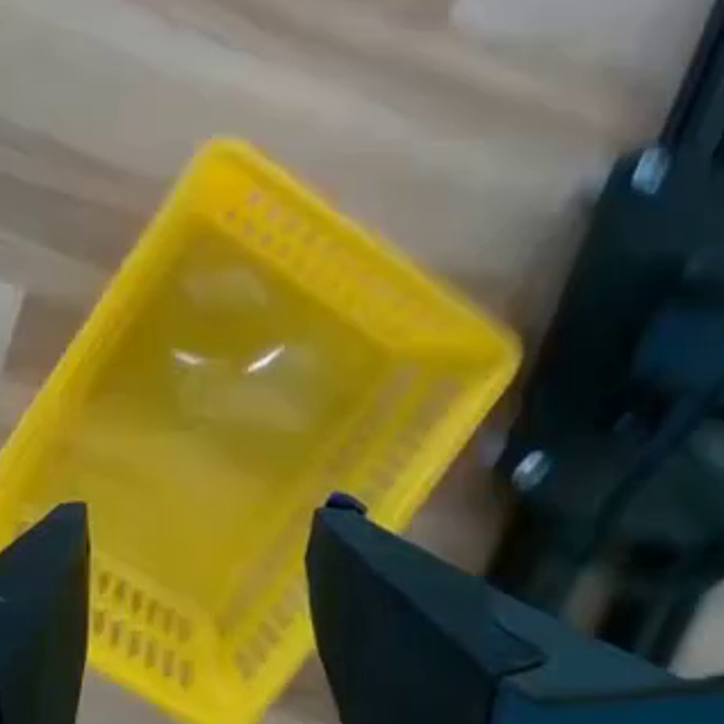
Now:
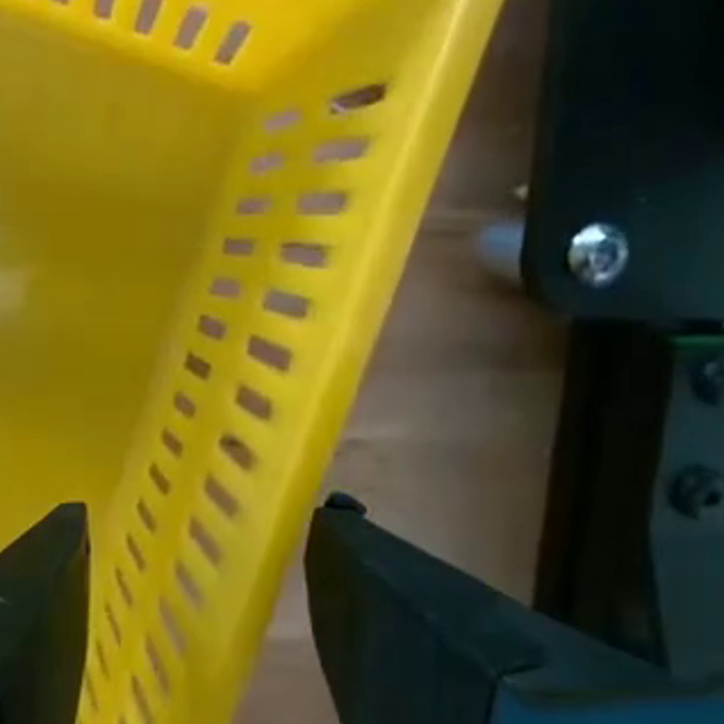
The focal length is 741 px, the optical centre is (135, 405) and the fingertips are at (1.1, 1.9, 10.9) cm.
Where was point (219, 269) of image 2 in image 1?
[358, 434]
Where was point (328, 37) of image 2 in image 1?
[442, 352]
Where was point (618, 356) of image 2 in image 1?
[530, 524]
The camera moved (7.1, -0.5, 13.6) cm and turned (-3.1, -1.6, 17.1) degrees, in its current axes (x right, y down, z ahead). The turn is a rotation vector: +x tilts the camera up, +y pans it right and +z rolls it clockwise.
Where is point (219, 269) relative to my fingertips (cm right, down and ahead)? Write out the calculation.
In image 1: (358, 434)
Lens distortion: small
Corrected for the turn = (358, 434) rotated by (3.1, 1.6, -17.1) degrees = (374, 324)
Disparity in x = 374 - 219 = 155 px
Pixels from centre = 374 - 135 = 239 px
Depth = (focal length * move right - pixels from centre * move ahead) / disparity = (741 * 7.1 - 239 * 13.6) / 155 = (5261.1 - 3250.4) / 155 = 2010.7 / 155 = 13.0 cm
Right of the camera = (x - centre x) * depth / focal length = (219 - 135) * 13.0 / 741 = 1.5 cm
Down from the camera = (y - centre y) * depth / focal length = (269 - 405) * 13.0 / 741 = -2.4 cm
From the fingertips = (right, down, depth) - fingertips = (1.5, -2.4, 13.0) - (1.1, 1.9, 10.9) = (0.4, -4.3, 2.1) cm
Between the fingers? no
